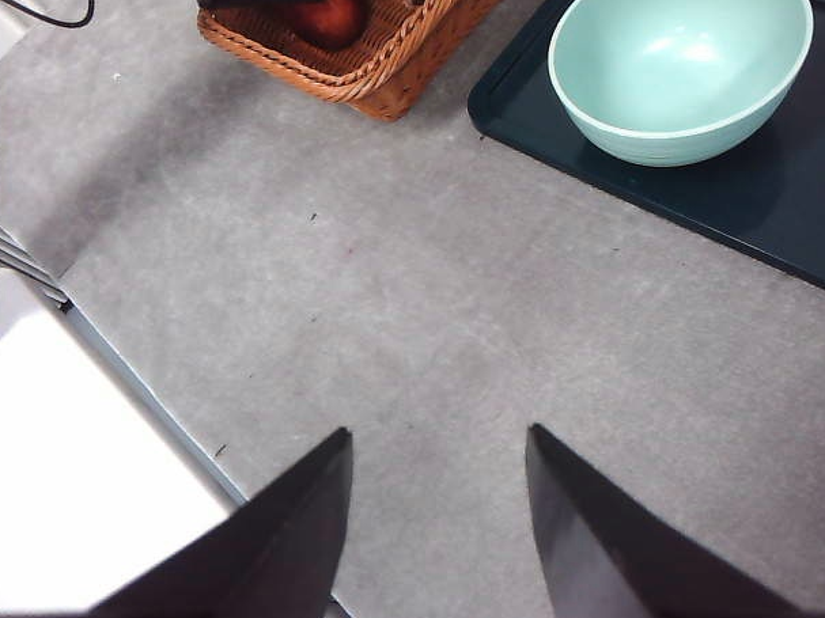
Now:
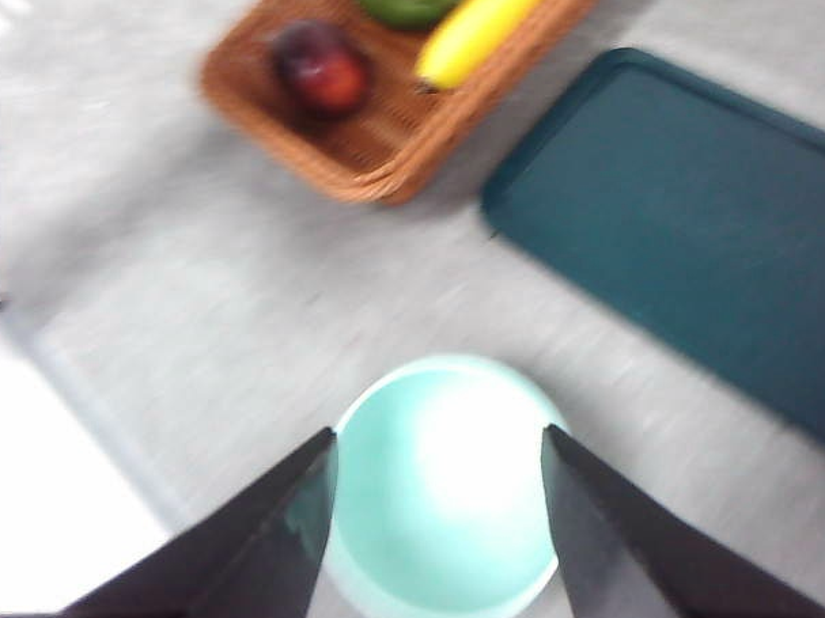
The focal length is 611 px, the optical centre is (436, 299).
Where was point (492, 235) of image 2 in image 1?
[483, 136]
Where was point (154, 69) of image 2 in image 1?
[165, 37]
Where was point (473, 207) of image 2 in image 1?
[464, 112]
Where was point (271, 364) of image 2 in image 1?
[274, 279]
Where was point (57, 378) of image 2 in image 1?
[78, 315]
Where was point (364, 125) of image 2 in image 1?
[359, 47]
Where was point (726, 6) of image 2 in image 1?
out of view
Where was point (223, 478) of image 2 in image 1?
[231, 386]
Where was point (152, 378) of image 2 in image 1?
[165, 304]
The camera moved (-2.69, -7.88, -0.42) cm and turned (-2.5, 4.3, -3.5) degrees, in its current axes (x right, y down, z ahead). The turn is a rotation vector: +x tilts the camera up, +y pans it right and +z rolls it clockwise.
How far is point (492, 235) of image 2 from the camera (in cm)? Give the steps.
In image 1: (483, 136)
Lens distortion: small
Without the rotation = (483, 136) rotated by (2.5, -4.3, 3.5) degrees = (448, 110)
Shift in y = 110 - 235 = -125 px
Pixels from centre = 110 - 299 = -189 px
Depth = (focal length * move down - pixels from centre * move ahead) / shift = (611 * (-7.88) - (-189) * (-0.42)) / (-125) = (-4814.68 - 79.38) / (-125) = -4894.06 / (-125) = 39.2 cm
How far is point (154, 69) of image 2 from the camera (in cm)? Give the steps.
In image 1: (165, 37)
Lens distortion: small
Without the rotation = (165, 37) rotated by (2.5, -4.3, 3.5) degrees = (120, -24)
Shift in y = -24 - 69 = -93 px
Pixels from centre = -24 - 299 = -323 px
Depth = (focal length * move down - pixels from centre * move ahead) / shift = (611 * (-7.88) - (-323) * (-0.42)) / (-93) = (-4814.68 - 135.66) / (-93) = -4950.34 / (-93) = 53.2 cm
